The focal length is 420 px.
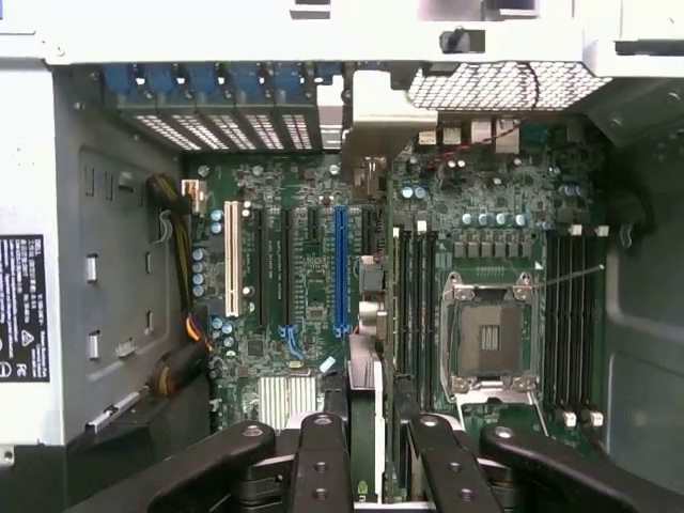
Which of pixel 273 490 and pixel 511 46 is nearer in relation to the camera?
pixel 273 490

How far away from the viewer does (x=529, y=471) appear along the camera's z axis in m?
0.092

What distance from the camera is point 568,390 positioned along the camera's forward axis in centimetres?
32.9

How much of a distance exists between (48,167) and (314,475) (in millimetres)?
178

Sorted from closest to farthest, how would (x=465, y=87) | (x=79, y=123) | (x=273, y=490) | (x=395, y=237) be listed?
(x=273, y=490) → (x=79, y=123) → (x=465, y=87) → (x=395, y=237)

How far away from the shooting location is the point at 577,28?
17.4cm

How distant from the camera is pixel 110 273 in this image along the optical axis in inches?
8.84

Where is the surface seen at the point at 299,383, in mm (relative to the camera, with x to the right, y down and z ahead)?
(-32, 94, 324)

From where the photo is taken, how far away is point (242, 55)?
0.173 metres

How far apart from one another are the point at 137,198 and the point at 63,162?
0.226 ft

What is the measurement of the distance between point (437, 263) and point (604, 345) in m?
0.149

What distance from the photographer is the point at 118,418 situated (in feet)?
0.730

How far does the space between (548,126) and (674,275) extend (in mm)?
132

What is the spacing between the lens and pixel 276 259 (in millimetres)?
325

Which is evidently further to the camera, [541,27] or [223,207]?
[223,207]

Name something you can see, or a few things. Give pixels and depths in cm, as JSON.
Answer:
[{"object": "CPU socket", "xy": [487, 338], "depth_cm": 32.8}, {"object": "small heatsink", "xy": [286, 397], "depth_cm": 32.4}, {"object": "motherboard", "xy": [311, 181], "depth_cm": 32.4}]

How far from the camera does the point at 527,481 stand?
0.306ft

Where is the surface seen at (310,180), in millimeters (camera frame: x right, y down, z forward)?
(-23, -63, 324)
